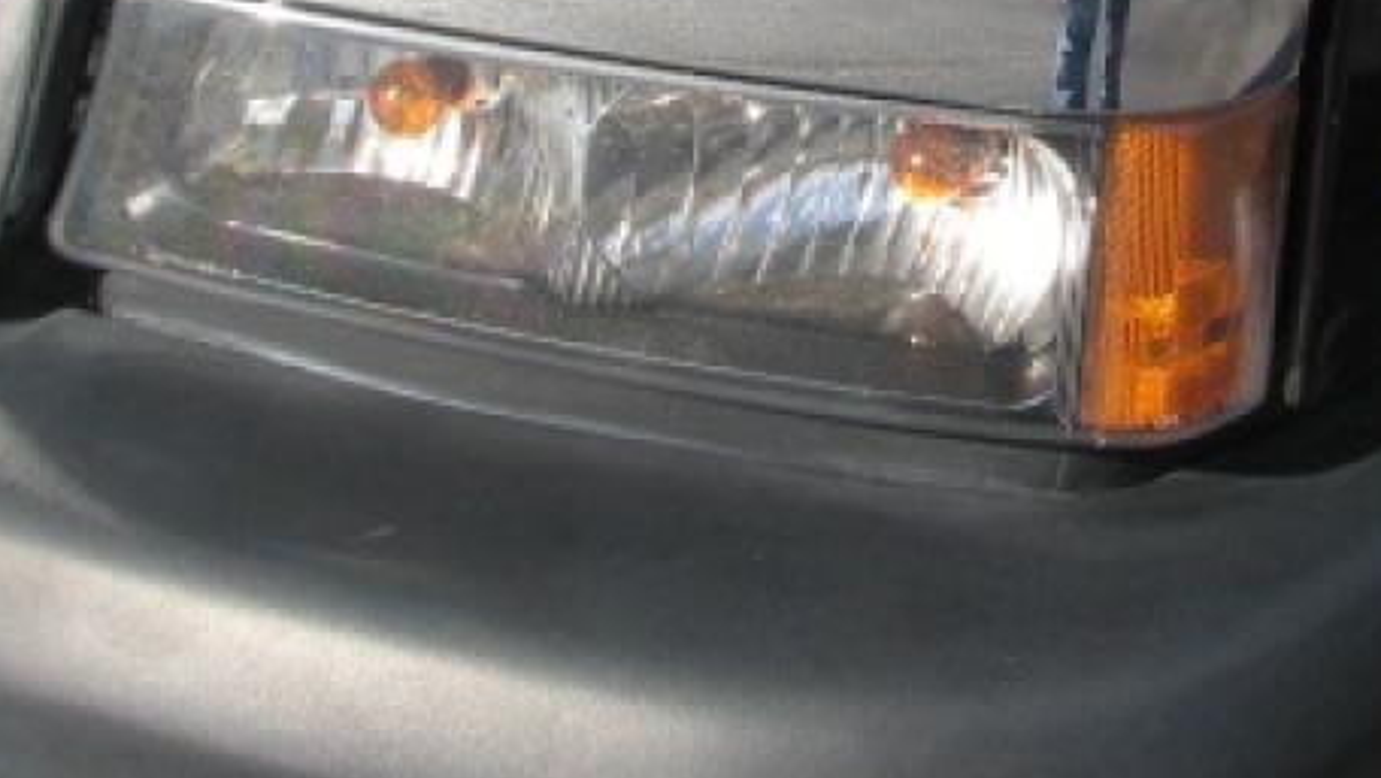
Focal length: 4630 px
the lower lamp lens at 698,216 tip-to-tip length:
0.44 m
lens-to-lower lamp lens at 698,216 distance:
1.72 m
